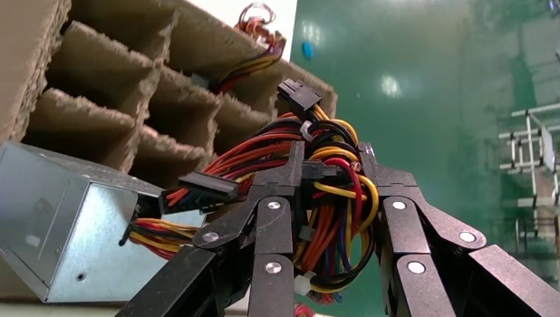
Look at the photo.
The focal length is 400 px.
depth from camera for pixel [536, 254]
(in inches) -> I'd estimate 127.3 inches.
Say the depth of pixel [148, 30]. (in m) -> Close to 0.499 metres.
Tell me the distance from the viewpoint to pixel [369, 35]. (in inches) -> I'd say 96.4 inches.
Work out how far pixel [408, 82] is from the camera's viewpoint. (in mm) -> 2680 millimetres, roughly.
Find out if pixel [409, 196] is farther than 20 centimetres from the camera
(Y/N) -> N
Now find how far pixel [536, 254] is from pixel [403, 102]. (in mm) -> Somewhere around 1914 millimetres.
